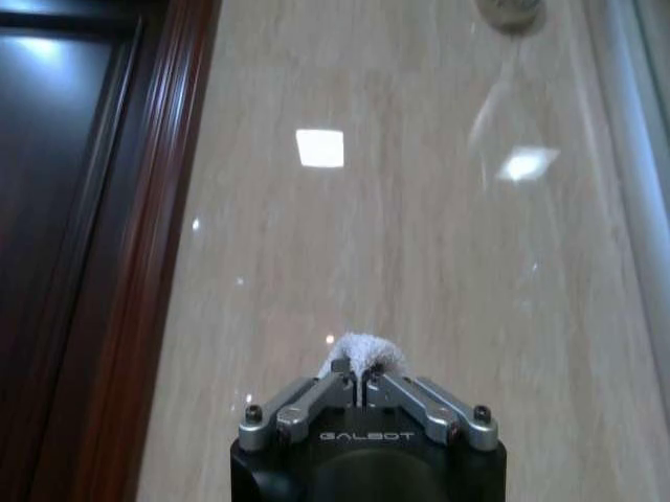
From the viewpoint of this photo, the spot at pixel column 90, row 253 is 18.4 inches away.
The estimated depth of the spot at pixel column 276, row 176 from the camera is 15.2 inches.
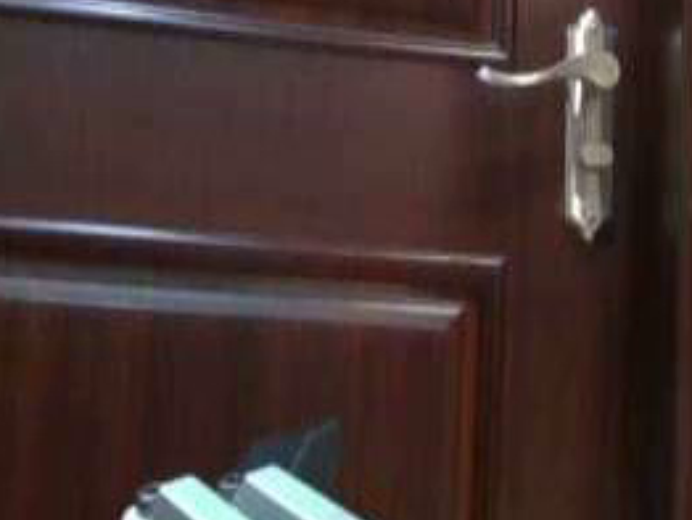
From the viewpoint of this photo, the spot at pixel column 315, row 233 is 27.9 inches away.
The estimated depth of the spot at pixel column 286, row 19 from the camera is 28.2 inches.
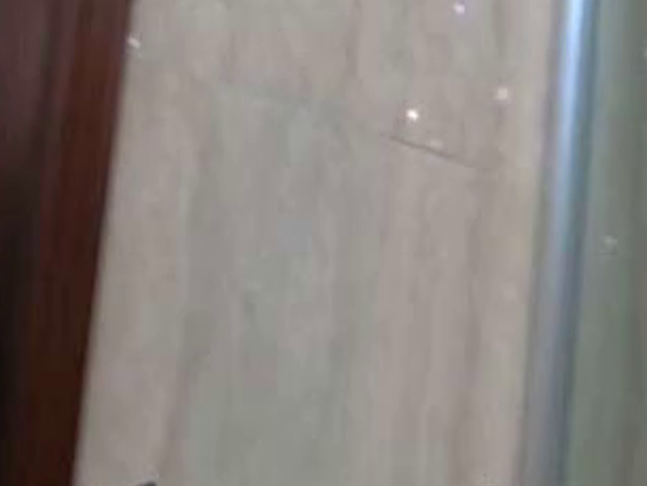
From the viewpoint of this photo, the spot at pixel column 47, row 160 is 24.5 inches away.
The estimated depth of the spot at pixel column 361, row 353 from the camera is 28.8 inches.
